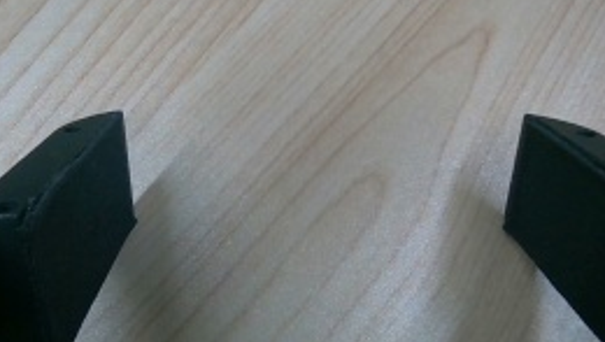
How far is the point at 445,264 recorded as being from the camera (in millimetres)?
108

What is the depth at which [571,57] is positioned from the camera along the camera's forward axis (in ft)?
0.427

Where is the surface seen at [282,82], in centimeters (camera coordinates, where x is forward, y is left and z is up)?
(12.2, 0.5, 2.2)

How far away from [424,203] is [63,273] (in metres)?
0.074

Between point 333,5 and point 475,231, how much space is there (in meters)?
0.067

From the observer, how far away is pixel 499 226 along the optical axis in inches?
4.40

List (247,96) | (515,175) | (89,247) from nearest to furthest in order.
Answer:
(89,247)
(515,175)
(247,96)

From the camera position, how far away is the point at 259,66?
124mm

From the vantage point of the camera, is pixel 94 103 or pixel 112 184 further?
pixel 94 103

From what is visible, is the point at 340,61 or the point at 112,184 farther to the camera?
the point at 340,61

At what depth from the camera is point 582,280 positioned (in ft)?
0.256

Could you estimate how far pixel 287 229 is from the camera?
0.109 meters

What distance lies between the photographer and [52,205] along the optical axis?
0.217 feet

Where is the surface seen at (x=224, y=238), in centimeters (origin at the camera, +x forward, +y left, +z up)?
(10.7, 1.7, -1.4)

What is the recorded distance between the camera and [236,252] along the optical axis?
0.106 m

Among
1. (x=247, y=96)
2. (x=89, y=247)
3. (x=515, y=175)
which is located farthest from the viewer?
(x=247, y=96)

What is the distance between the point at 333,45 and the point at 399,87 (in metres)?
0.020

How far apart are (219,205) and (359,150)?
34 millimetres

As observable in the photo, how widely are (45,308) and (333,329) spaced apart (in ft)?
0.182

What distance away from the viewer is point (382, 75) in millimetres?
125

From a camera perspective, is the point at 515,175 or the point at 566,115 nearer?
the point at 515,175

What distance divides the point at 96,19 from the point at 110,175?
0.203 feet

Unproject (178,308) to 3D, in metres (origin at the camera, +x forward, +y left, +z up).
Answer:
(0.101, 0.025, -0.027)
